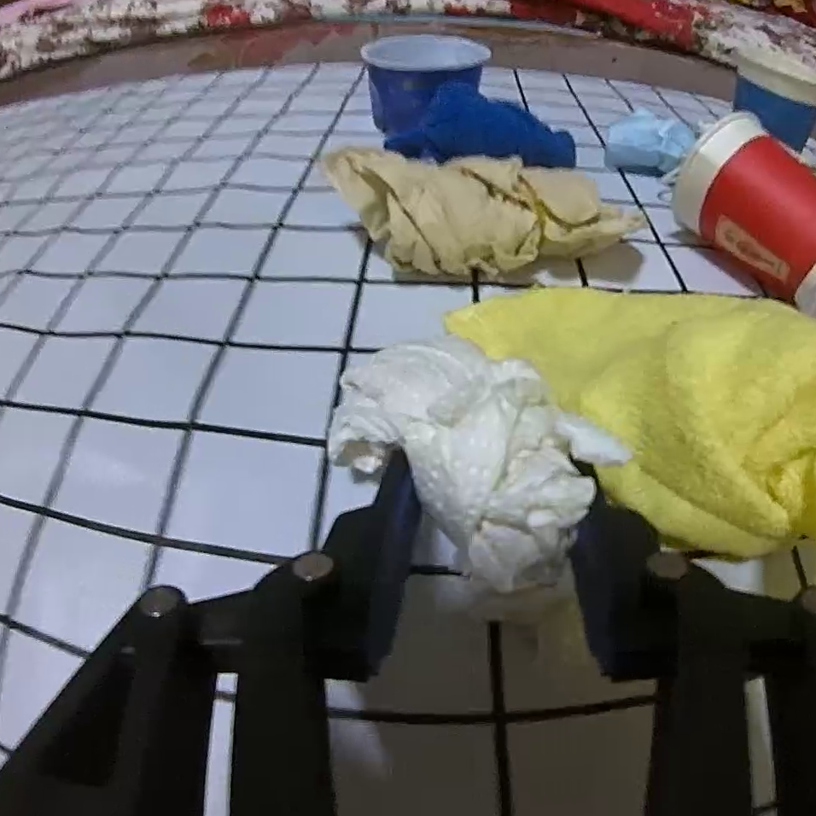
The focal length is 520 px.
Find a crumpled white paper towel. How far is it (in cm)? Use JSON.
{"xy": [495, 458], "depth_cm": 10.4}
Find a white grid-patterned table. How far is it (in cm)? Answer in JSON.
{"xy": [76, 305], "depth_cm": 17.3}
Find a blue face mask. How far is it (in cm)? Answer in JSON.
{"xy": [649, 142], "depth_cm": 28.2}
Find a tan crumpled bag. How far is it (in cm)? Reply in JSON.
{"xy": [477, 212], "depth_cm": 19.1}
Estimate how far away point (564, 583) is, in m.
0.109
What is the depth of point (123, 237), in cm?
21.0
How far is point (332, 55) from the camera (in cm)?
47.1
